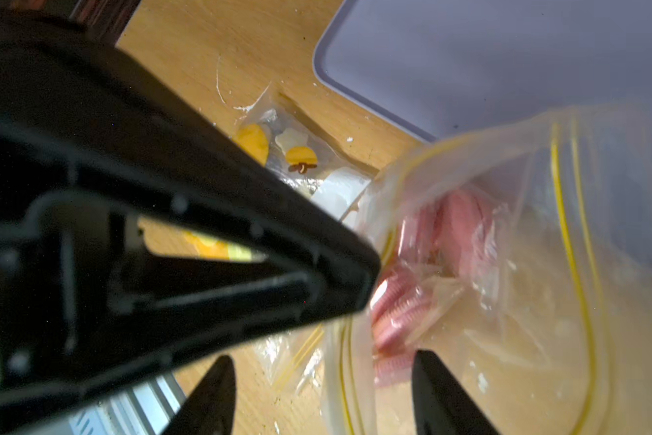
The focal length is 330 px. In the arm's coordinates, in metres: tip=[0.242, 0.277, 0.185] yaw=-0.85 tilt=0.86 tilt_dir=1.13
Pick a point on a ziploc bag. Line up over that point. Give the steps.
Ziploc bag: at (562, 369)
Going straight down, the gripper lands at: (416, 326)
Error right in the picture: about 0.088 m
Error up in the picture: about -0.020 m
Picture right, in the arm's axes = (cos(yaw), sin(yaw)) = (cos(-0.85), sin(-0.85)) = (0.660, -0.751)
Picture up, in the arm's axes = (-sin(yaw), cos(yaw)) = (0.751, 0.660)
Move = error right * picture right + error up * picture up = 0.088 * (0.660, -0.751) + (-0.020) * (0.751, 0.660) = (0.043, -0.079) m
New position = tip + move = (0.242, 0.277) + (0.043, -0.079) = (0.285, 0.198) m
Distance to move = sqrt(0.043^2 + (-0.079)^2) = 0.090 m
Lined up before the move (within 0.02 m)? 0.090 >= 0.02, so no
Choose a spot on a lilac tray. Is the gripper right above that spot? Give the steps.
Lilac tray: at (525, 2)
Going straight down, the gripper lands at: (416, 326)
Error right in the picture: about 0.107 m
Error up in the picture: about 0.234 m
Picture right, in the arm's axes = (cos(yaw), sin(yaw)) = (cos(-0.85), sin(-0.85)) = (0.660, -0.751)
Picture up, in the arm's axes = (-sin(yaw), cos(yaw)) = (0.751, 0.660)
Move = error right * picture right + error up * picture up = 0.107 * (0.660, -0.751) + 0.234 * (0.751, 0.660) = (0.246, 0.074) m
New position = tip + move = (0.242, 0.277) + (0.246, 0.074) = (0.488, 0.351) m
Distance to move = sqrt(0.246^2 + 0.074^2) = 0.257 m
Lined up (within 0.02 m)? 0.257 >= 0.02, so no
